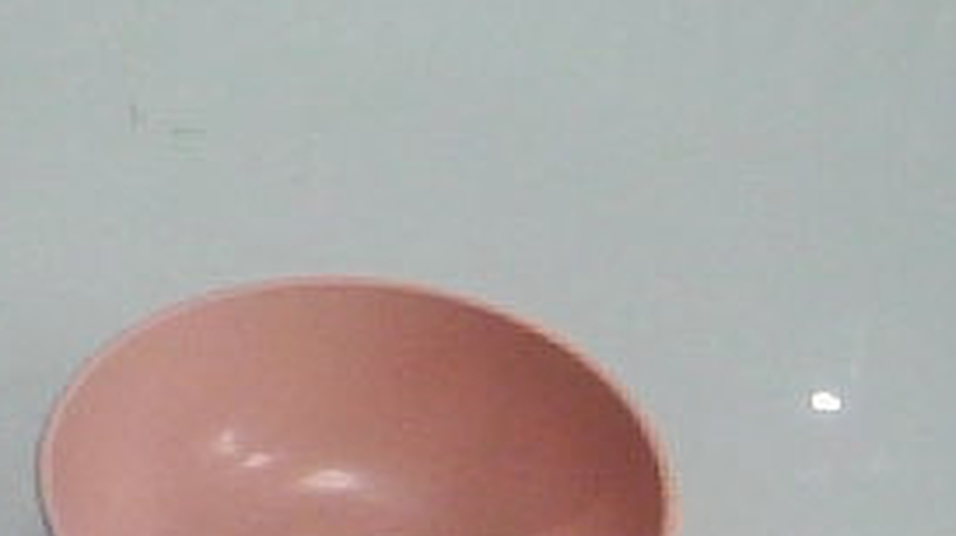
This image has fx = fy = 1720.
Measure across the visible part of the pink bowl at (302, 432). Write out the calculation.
Real span: about 13.3 cm
Edges: (42, 511), (654, 437)
Apparent span = sqrt((654 - 42)^2 + (511 - 437)^2) = 616 px
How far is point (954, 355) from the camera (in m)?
0.507
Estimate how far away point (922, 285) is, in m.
0.536
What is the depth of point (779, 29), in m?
0.682
